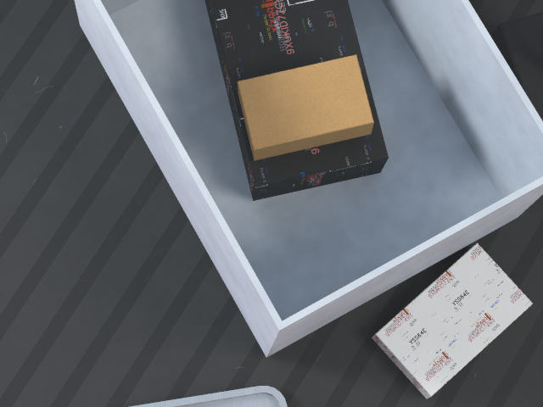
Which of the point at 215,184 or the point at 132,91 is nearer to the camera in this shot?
the point at 132,91

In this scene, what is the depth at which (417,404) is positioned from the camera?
148.5 cm

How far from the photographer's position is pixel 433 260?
1466 mm

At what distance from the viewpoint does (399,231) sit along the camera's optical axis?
1.518m

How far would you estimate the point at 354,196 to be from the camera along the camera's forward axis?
1524mm

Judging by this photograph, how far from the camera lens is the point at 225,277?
1.468 meters

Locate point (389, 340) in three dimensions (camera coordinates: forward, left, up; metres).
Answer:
(1.466, -0.118, -0.136)

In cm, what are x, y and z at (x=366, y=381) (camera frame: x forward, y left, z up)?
(148.7, -9.6, -17.9)

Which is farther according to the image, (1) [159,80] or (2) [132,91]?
(1) [159,80]

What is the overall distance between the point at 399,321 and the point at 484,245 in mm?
130

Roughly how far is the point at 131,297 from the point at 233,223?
128 millimetres

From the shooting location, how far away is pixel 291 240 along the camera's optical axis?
151.0 cm

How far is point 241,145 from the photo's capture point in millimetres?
1507

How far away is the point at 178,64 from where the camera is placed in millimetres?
1543

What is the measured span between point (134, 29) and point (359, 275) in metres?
0.350

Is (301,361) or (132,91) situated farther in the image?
(301,361)

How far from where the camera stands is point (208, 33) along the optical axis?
155.2 cm

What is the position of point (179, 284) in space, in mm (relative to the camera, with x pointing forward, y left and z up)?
(1498, 93, -82)

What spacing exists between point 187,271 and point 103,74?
22.7 centimetres

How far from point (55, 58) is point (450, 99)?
413 millimetres

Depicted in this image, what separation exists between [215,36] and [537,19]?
0.328 m
